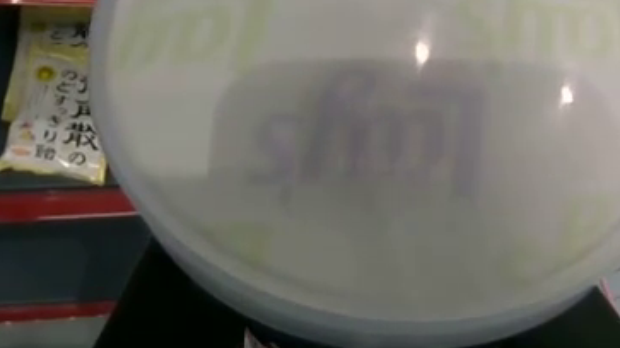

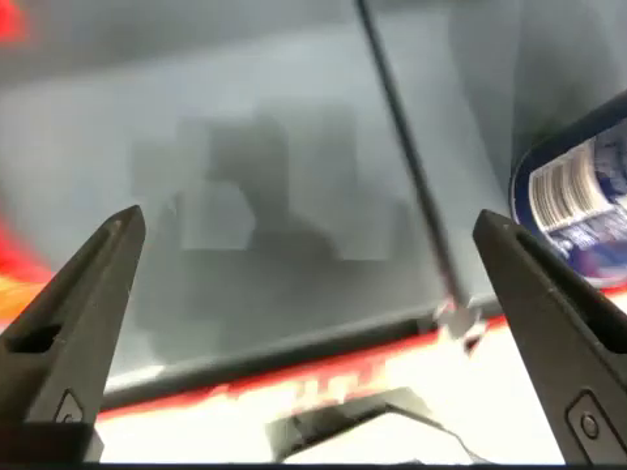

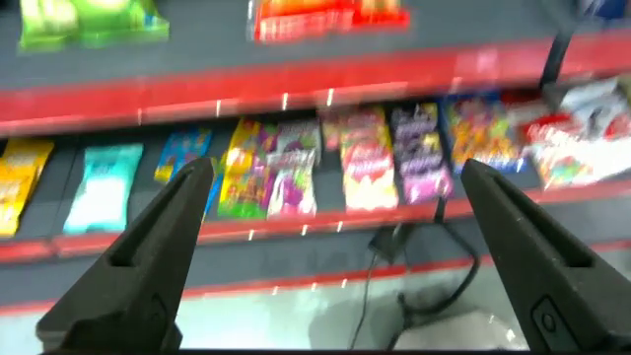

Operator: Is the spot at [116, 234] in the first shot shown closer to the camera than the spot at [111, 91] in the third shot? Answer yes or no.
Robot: no
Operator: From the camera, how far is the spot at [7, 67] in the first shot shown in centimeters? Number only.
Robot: 73.9
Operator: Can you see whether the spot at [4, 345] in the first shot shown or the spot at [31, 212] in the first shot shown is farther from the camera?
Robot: spot at [4, 345] in the first shot shown
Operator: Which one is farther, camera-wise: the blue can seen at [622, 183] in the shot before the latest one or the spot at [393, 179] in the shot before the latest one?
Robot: spot at [393, 179] in the shot before the latest one
